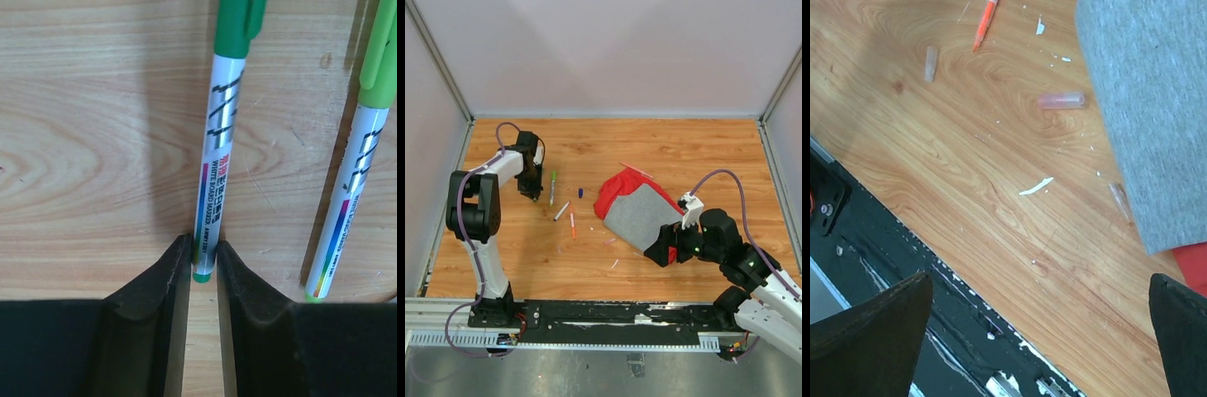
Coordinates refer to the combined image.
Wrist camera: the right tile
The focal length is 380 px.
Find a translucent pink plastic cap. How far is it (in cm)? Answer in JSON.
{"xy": [1060, 100], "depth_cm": 29.7}
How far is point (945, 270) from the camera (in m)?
0.360
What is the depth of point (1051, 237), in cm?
30.8
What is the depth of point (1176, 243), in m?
0.230
